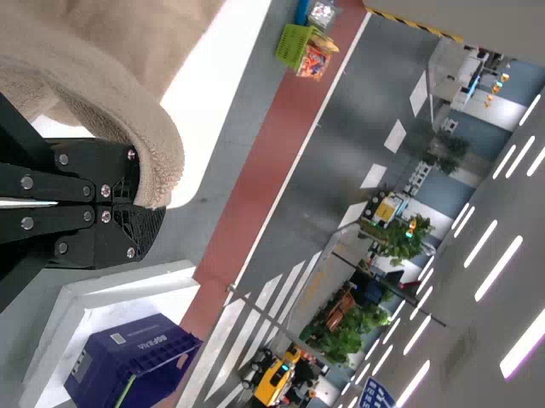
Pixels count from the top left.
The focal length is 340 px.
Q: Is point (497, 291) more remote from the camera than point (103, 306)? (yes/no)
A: yes
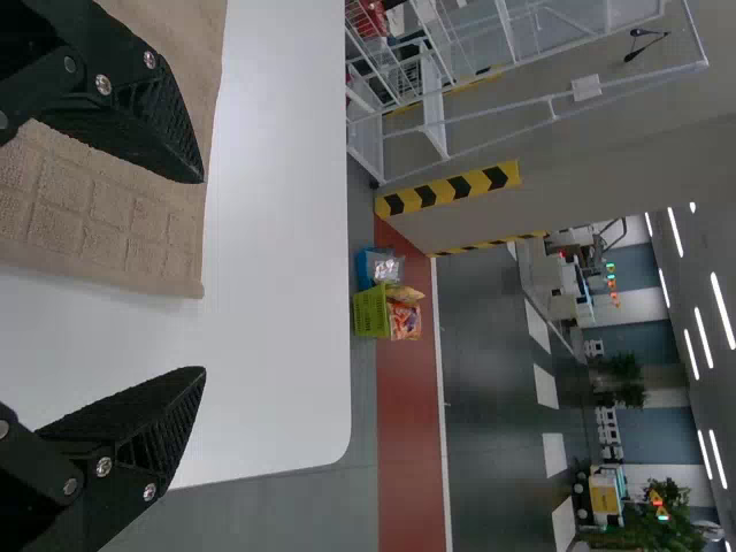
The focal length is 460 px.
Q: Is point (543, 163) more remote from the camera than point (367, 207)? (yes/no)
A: no
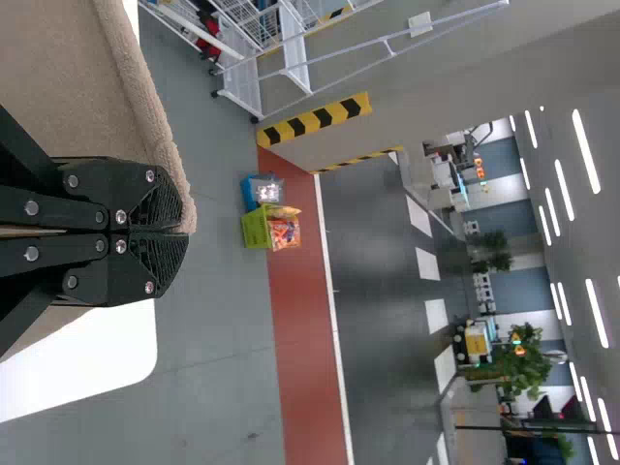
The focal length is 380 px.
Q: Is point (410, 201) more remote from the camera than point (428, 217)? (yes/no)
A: no
